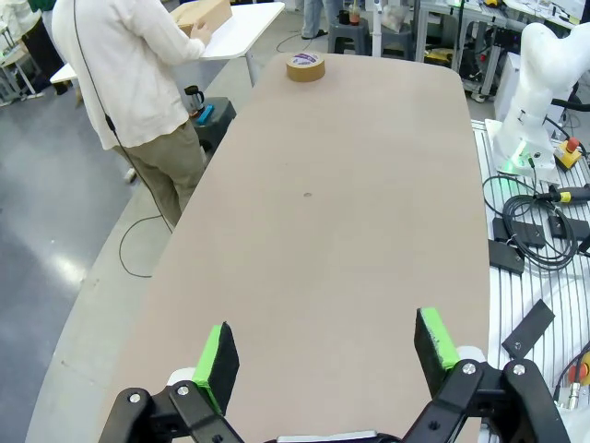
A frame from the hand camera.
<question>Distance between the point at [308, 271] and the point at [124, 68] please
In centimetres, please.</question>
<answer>71.4</answer>
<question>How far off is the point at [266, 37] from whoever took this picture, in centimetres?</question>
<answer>303.5</answer>
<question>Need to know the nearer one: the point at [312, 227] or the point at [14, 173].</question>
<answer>point at [312, 227]</answer>
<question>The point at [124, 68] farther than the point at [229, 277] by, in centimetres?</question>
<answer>18.8</answer>
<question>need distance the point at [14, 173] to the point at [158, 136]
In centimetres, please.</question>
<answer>247.9</answer>
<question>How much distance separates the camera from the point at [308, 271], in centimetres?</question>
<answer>55.2</answer>
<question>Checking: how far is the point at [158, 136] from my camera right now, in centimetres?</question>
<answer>91.5</answer>
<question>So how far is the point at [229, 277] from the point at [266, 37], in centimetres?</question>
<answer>318.6</answer>
